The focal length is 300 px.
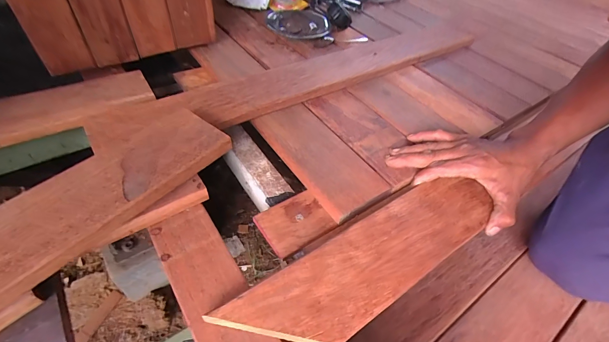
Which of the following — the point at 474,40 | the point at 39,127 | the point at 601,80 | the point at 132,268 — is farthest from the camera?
the point at 132,268

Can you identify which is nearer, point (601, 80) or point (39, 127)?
point (601, 80)

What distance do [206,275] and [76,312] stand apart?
902mm

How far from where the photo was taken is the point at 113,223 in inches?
11.24

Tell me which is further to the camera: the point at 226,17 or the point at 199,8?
the point at 226,17

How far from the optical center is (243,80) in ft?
1.57

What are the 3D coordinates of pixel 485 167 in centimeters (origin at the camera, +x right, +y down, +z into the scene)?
(21.6, -0.4, 36.2)

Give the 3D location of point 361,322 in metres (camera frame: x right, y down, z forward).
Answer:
(0.052, 0.140, 0.279)

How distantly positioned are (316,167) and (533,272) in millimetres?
370

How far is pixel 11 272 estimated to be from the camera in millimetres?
240

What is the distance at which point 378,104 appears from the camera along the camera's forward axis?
509 millimetres

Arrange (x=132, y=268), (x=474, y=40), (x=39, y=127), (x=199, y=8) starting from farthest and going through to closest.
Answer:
1. (x=132, y=268)
2. (x=474, y=40)
3. (x=199, y=8)
4. (x=39, y=127)

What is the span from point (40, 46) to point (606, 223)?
31.70 inches

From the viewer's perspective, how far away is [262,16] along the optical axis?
2.288ft

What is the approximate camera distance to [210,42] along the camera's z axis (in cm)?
57.8

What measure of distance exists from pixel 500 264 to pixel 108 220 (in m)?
0.53

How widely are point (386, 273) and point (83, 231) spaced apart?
11.42 inches

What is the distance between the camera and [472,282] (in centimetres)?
43.9

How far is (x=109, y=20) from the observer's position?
0.49 m

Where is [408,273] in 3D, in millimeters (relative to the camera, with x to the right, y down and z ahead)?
(108, 107, 315)

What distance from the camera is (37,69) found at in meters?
0.52

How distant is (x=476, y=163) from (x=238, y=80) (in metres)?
0.36

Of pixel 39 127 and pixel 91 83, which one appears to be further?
pixel 91 83
